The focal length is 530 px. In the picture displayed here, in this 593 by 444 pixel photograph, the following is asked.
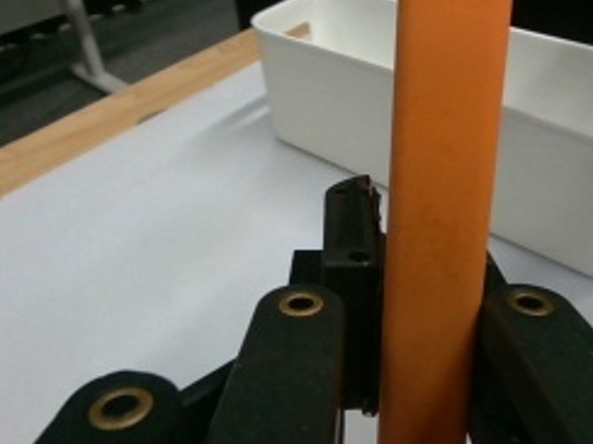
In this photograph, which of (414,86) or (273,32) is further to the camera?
(273,32)

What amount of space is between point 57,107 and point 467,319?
6.194 ft

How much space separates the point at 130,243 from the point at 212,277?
0.209 ft

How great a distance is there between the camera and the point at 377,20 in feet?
1.278

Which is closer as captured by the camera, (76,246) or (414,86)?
(414,86)

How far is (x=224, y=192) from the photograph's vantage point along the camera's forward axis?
371 millimetres

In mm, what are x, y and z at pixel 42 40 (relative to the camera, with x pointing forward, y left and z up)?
(2112, 990, 715)

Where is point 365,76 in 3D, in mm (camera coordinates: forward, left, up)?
(308, -41, 86)

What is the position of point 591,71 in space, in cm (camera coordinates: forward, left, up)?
(30.6, -18.0, 9.2)

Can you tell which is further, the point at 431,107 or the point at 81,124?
the point at 81,124

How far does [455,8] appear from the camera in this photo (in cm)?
6.1

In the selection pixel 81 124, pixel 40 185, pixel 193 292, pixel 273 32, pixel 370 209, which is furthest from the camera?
pixel 81 124

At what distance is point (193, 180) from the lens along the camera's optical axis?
382 millimetres

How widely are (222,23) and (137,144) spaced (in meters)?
1.937

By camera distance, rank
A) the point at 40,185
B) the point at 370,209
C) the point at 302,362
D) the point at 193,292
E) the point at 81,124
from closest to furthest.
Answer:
the point at 302,362 < the point at 370,209 < the point at 193,292 < the point at 40,185 < the point at 81,124

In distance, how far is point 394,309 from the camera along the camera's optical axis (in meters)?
0.074

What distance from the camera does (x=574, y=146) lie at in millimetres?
245

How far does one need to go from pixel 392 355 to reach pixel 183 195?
313 mm

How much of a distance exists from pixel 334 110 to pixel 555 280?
17.1 cm

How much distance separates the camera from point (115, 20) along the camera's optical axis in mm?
2248

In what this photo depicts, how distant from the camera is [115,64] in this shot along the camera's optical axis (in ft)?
6.419

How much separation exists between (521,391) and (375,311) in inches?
1.11

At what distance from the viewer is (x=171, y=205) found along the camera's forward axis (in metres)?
0.365
